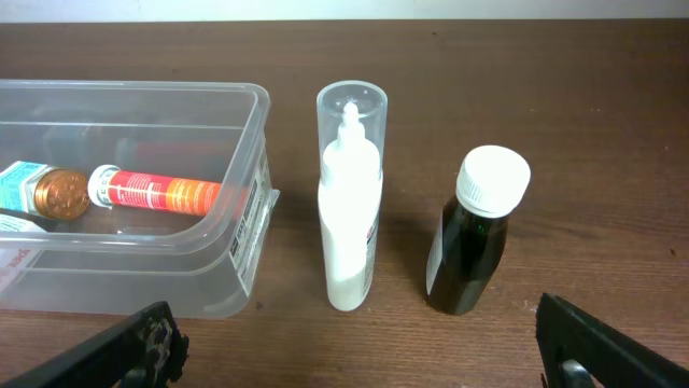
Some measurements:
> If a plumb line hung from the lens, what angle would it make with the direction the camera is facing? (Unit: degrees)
43
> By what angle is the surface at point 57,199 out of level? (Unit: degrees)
75
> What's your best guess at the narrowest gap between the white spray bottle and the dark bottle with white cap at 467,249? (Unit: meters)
0.033
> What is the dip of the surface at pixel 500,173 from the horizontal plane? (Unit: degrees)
8
